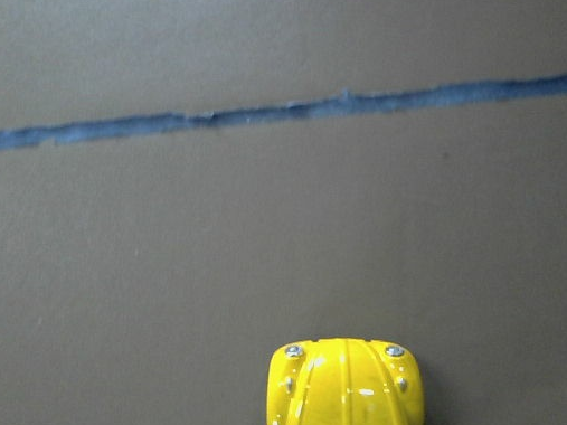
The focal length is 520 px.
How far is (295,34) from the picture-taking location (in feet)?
0.730

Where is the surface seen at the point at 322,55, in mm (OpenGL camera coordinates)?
(17, 66, -218)

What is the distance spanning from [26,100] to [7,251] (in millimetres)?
67

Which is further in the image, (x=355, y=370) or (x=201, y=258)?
(x=201, y=258)

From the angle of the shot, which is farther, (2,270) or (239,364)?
(2,270)

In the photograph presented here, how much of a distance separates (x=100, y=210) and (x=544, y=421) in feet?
0.575

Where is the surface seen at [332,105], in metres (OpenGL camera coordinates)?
(0.020, 0.043, -0.210)

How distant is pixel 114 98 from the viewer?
0.223m

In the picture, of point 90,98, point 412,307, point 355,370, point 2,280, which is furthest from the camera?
point 90,98

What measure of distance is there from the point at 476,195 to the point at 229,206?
0.307 ft

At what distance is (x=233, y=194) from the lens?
20.3 cm

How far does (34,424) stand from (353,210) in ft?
0.442

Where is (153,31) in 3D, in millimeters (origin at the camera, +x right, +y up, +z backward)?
(-57, 80, -232)

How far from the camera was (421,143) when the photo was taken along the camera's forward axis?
0.200 metres

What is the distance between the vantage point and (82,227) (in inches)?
8.13

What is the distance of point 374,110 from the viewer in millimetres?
207

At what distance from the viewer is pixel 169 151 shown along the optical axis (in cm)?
21.2

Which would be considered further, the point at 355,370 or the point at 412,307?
the point at 412,307

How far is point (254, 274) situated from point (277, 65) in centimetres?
8.9

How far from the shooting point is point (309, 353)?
152 millimetres

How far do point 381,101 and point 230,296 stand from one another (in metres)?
0.097

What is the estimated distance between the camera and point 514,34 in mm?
210

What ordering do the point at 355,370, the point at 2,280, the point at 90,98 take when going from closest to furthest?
the point at 355,370 → the point at 2,280 → the point at 90,98
